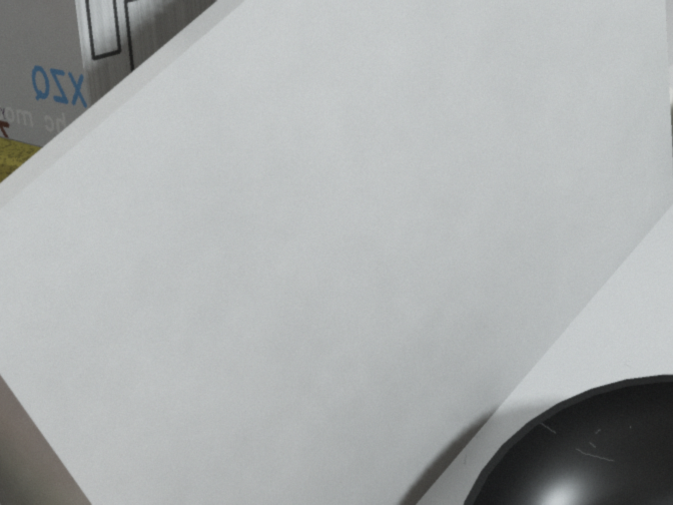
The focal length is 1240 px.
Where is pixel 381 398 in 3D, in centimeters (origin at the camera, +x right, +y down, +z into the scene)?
(1.4, 4.6, 39.4)

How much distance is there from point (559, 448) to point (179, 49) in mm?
209

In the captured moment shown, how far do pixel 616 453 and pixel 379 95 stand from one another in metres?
0.161

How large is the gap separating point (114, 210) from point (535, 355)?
0.753 ft

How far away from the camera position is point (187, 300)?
30.7 cm

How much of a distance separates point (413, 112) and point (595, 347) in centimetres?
15.9

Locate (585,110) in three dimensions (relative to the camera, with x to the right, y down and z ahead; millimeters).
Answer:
(84, -48, 422)

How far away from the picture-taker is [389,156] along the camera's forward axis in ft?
1.140

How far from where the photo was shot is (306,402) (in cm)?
36.4

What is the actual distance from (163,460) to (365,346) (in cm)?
7.9

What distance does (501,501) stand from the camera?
40.7 cm

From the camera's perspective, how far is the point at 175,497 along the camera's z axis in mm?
334

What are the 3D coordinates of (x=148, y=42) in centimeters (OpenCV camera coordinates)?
(-5.5, -6.2, 36.6)

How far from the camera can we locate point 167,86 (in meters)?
0.275

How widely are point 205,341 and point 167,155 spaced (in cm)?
5.7

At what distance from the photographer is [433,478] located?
442 millimetres

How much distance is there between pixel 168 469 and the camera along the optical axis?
32.7 centimetres

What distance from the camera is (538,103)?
15.62 inches
